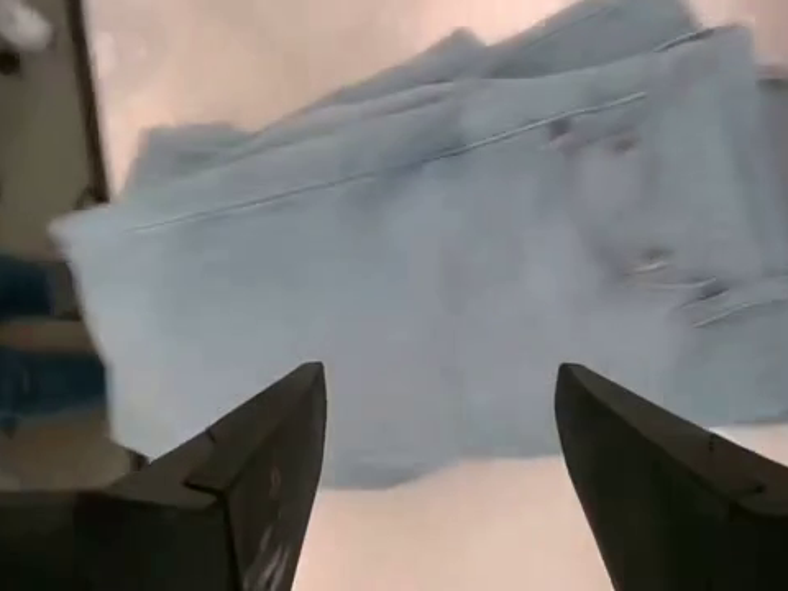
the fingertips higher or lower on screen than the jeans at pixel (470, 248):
lower
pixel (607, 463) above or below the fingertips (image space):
below
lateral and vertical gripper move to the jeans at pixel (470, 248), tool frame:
4 cm to the right, 4 cm down
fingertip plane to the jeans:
24 cm
